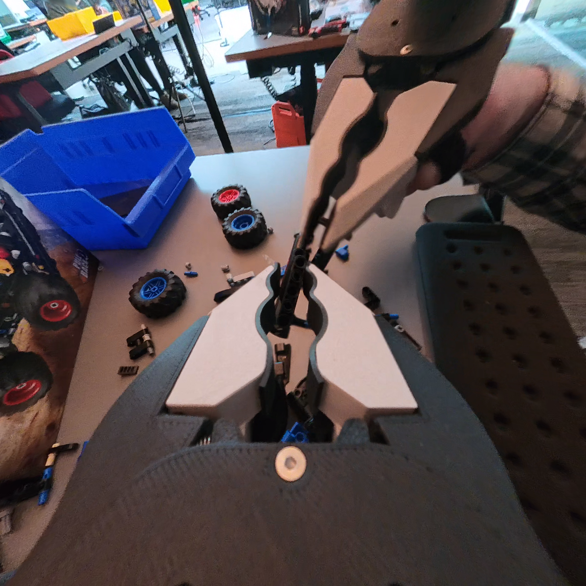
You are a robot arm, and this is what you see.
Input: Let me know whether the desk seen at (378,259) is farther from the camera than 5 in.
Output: Yes.
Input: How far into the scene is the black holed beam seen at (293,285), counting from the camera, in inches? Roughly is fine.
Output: 5
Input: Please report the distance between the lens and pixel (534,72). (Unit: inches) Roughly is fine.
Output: 6
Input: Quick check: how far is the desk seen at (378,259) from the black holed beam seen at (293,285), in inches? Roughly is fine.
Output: 7
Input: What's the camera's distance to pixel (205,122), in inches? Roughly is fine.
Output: 97
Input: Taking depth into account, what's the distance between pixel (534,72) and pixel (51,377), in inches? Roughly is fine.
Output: 18
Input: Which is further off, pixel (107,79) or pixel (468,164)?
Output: pixel (107,79)
